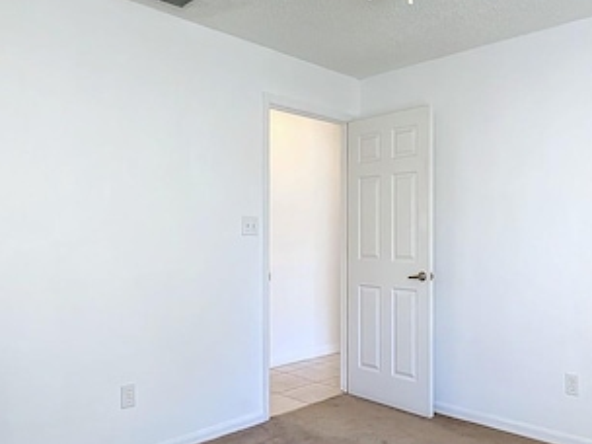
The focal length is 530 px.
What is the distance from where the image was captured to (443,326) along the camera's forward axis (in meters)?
3.50

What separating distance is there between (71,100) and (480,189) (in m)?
2.36

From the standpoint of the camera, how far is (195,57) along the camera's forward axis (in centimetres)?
320

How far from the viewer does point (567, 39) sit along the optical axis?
2.86m

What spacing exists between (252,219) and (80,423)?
4.70 ft

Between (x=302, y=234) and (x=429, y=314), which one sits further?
(x=302, y=234)

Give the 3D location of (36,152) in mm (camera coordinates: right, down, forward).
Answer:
(-1166, -315, 2657)

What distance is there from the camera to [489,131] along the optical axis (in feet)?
10.7

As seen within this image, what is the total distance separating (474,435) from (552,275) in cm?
108

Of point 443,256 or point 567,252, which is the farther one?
point 443,256

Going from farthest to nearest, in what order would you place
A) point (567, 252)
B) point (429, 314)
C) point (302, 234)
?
point (302, 234), point (429, 314), point (567, 252)

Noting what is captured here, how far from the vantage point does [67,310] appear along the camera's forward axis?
8.94 feet

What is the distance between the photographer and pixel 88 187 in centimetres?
281

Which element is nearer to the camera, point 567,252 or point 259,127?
point 567,252

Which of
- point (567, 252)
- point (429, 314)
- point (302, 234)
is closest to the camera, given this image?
point (567, 252)

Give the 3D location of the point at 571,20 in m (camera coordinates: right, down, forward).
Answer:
(1.57, -1.14, 2.81)

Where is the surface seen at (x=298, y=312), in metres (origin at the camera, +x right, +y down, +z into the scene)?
(0.07, 0.89, 5.23)

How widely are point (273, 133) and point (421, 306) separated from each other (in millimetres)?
2448

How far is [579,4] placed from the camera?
261 centimetres

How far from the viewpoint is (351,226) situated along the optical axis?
13.2 ft

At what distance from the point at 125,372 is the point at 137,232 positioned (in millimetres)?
732

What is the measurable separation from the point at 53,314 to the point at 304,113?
6.66 ft

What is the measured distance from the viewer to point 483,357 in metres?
3.25
